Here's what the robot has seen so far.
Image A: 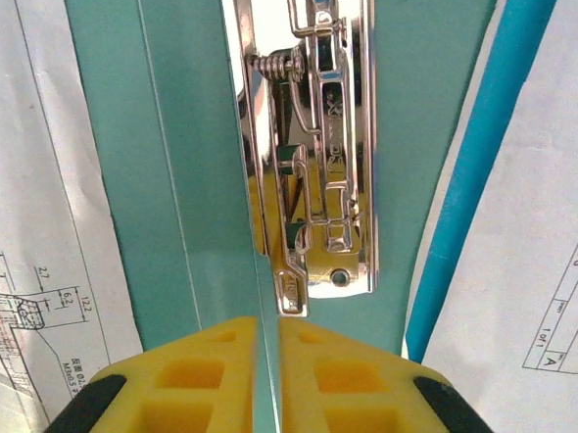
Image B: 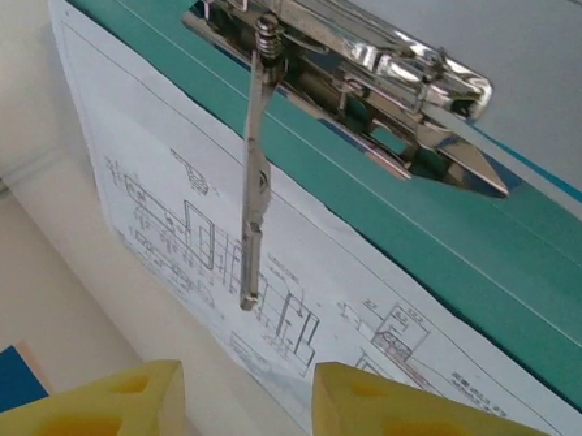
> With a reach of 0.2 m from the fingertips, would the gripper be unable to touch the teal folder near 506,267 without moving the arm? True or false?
False.
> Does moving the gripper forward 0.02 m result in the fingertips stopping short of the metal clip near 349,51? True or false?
True.
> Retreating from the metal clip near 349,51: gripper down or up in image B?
Down.
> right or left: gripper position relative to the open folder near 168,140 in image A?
Right.
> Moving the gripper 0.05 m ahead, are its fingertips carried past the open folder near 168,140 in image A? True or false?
True.
